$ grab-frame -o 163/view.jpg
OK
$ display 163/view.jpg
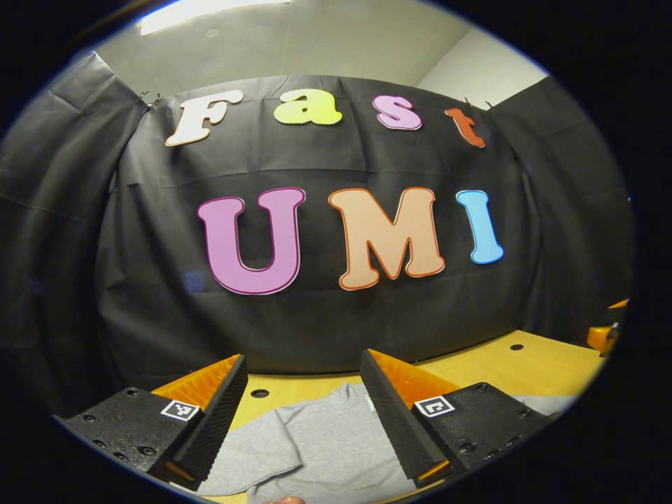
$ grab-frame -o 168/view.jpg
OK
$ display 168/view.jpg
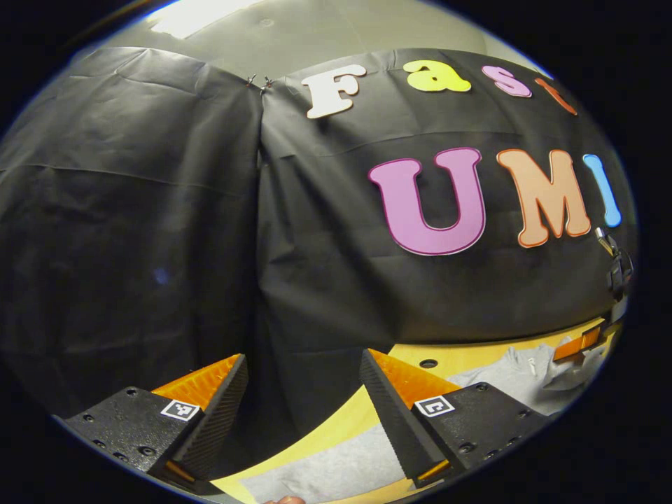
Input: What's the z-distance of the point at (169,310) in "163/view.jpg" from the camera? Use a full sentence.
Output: The depth at the point at (169,310) in "163/view.jpg" is 52.3 cm.
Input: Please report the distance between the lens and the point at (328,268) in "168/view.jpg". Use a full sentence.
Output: The point at (328,268) in "168/view.jpg" lies at roughly 69.3 cm from the camera.
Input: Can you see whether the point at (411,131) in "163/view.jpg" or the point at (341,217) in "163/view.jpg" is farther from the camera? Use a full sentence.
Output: Looking at the point at (411,131) in "163/view.jpg" and the point at (341,217) in "163/view.jpg", the one further back is the point at (411,131) in "163/view.jpg".
